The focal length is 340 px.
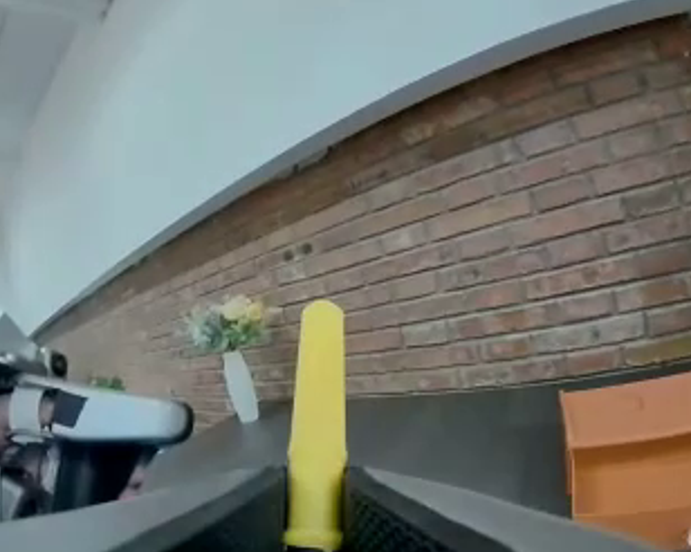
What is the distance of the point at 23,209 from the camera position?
2.211m

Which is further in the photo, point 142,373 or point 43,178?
point 43,178

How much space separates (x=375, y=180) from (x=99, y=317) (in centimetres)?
191.7

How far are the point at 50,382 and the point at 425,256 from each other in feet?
2.406

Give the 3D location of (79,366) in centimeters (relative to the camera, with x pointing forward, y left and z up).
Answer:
(214.5, 209.2, -68.5)

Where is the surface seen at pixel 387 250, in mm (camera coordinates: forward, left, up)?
(826, -101, 63)

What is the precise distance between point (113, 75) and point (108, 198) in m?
0.572

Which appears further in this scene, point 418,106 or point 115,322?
point 115,322

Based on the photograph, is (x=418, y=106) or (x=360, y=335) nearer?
(x=418, y=106)

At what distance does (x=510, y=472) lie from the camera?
0.405m

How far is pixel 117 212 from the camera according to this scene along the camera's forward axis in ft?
4.080

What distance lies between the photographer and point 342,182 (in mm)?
869

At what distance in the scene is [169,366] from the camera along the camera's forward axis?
54.39 inches

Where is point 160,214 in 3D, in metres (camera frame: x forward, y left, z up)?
(1.079, 0.641, 0.226)

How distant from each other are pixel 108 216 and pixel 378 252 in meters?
1.227

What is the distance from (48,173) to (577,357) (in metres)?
2.838

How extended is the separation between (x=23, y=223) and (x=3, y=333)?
335.4 cm

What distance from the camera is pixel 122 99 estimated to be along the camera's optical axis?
117.2 cm

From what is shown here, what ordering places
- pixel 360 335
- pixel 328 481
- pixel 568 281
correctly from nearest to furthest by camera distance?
pixel 328 481 < pixel 568 281 < pixel 360 335

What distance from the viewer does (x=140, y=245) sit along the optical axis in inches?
45.92

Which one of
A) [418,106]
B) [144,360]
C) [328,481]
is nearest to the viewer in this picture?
[328,481]

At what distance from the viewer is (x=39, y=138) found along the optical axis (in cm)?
187.2

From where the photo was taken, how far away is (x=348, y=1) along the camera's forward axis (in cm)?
66.2
